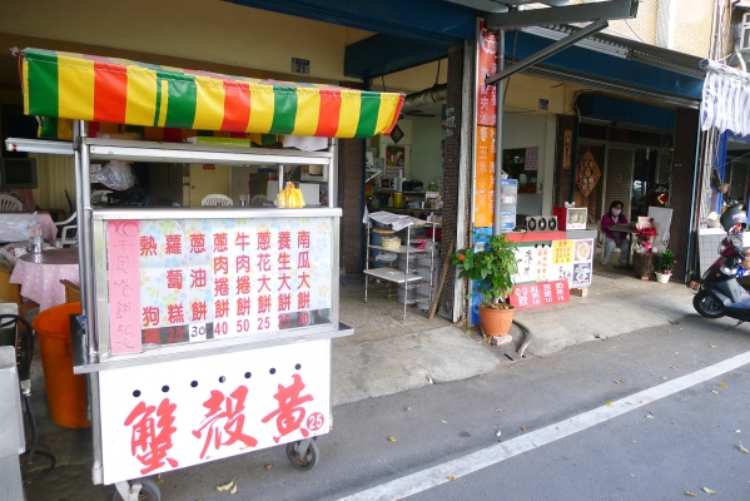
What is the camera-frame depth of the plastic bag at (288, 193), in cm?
318.8
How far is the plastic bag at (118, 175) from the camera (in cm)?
382.4
